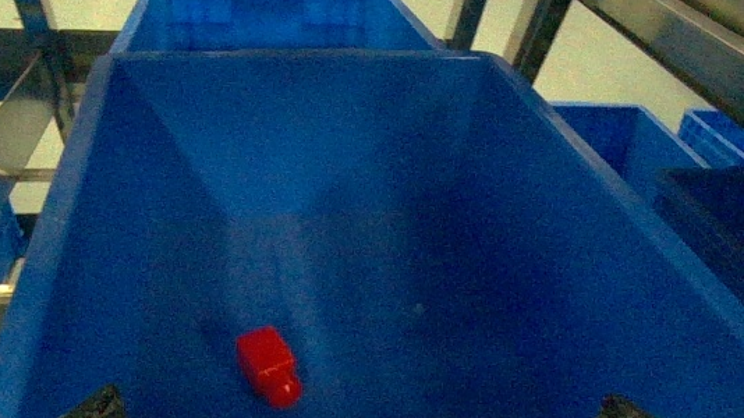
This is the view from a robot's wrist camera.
Depth-wise, along the approach, the red block near column 268, row 364 lies in front of the fingers by 24.0 cm.
The side offset from the fingertips to the red block near column 268, row 364 works out to 4.0 cm to the left.
